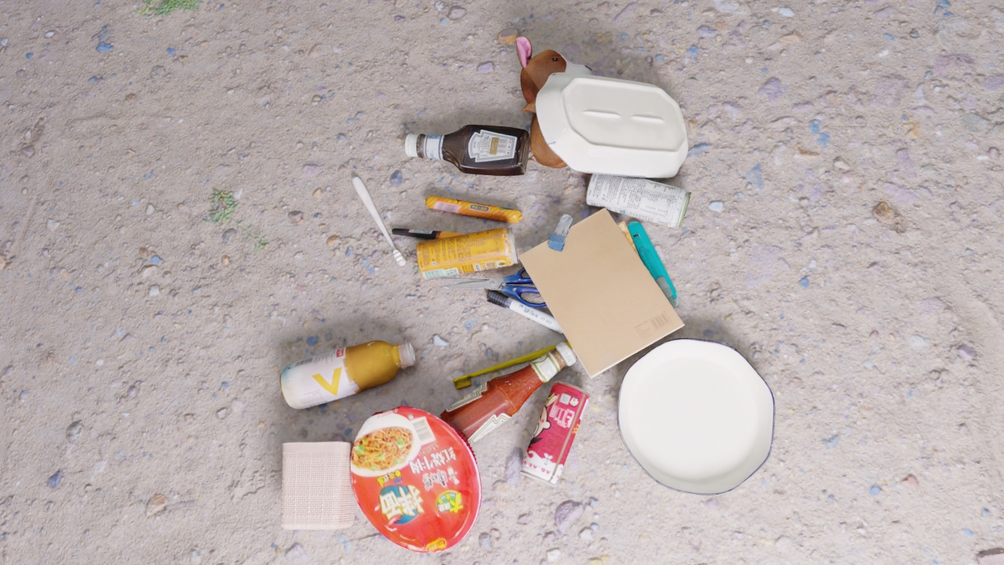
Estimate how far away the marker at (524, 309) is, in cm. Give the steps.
Edge pixels: (486, 293), (560, 326)
Actual size parallel to the image plane ≈ 11.8 cm
Size in pixels = √((560 − 486)² + (326 − 293)²) = 81 px
Focal length ≈ 720 px
Depth = focal length × actual size / size in pixels = 720 × 11.8 / 81 = 104.9 cm
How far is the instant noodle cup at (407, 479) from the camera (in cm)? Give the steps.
Edge pixels: (413, 407), (413, 551)
Actual size parallel to the image plane ≈ 18.8 cm
Size in pixels = 551 − 407 = 144 px
Depth = focal length × actual size / size in pixels = 720 × 18.8 / 144 = 94.0 cm
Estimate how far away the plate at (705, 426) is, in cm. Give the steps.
Edge pixels: (617, 417), (774, 417)
Actual size parallel to the image plane ≈ 21.0 cm
Size in pixels = 774 − 617 = 157 px
Depth = focal length × actual size / size in pixels = 720 × 21.0 / 157 = 96.3 cm
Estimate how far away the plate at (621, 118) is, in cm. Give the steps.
Edge pixels: (537, 118), (687, 135)
Actual size parallel to the image plane ≈ 22.0 cm
Size in pixels = √((687 − 537)² + (135 − 118)²) = 151 px
Depth = focal length × actual size / size in pixels = 720 × 22.0 / 151 = 104.9 cm
